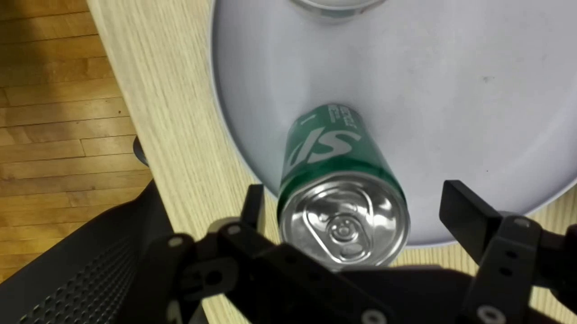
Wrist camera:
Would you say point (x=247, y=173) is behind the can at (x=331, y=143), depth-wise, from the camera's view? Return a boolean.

true

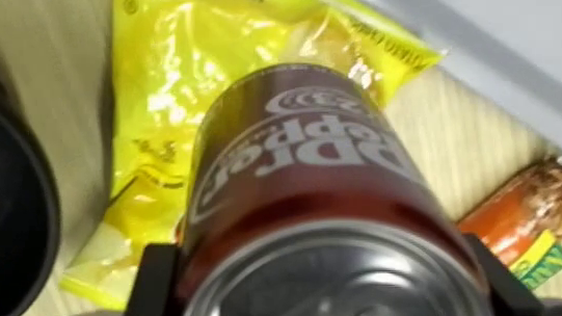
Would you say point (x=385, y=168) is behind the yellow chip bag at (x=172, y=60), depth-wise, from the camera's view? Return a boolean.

false

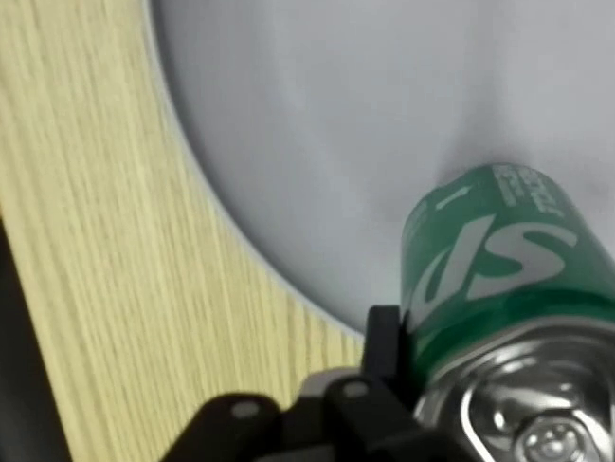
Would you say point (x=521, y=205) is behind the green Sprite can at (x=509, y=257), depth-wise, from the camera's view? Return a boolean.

true

